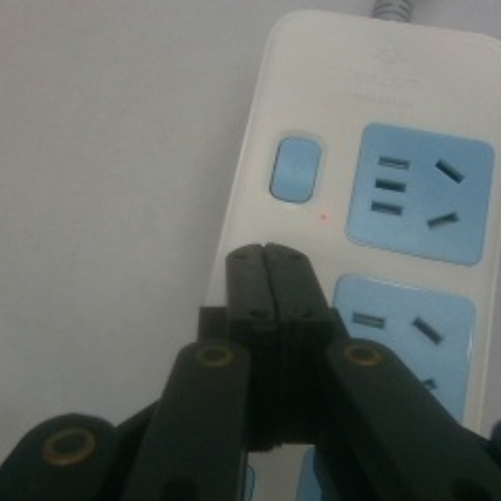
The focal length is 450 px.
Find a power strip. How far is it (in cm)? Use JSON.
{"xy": [395, 178], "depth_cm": 11.9}
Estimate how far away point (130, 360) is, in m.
0.142
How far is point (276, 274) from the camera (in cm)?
8.7
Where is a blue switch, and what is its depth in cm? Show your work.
Pixel: (295, 165)
Edge pixels: (288, 202), (301, 138)
Size in the image = sqrt((301 - 288)^2 + (202 - 138)^2) = 65 px
Real size: about 1.8 cm
Distance = focal length * real size / size in the image = 450 * 1.8 / 65 = 12.5 cm
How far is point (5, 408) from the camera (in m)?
0.141
